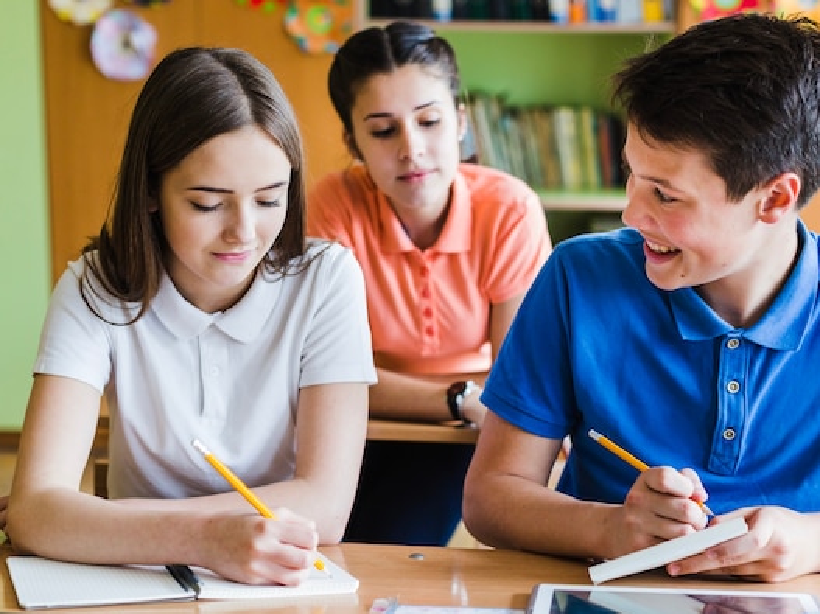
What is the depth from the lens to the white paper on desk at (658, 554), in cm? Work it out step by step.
Edges: (590, 579), (747, 525)
True size across the view ≈ 16.8 cm
Size in the image = √((747 − 590)² + (579 − 525)²) = 166 px
Focal length ≈ 1190 px
Depth = focal length × true size ÷ size in the image = 1190 × 16.8 ÷ 166 = 120.4 cm
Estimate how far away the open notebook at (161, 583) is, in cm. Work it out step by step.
Edges: (11, 581), (358, 581)
True size across the view ≈ 35.5 cm
Size in the image = 358 − 11 = 347 px
Depth = focal length × true size ÷ size in the image = 1190 × 35.5 ÷ 347 = 121.7 cm
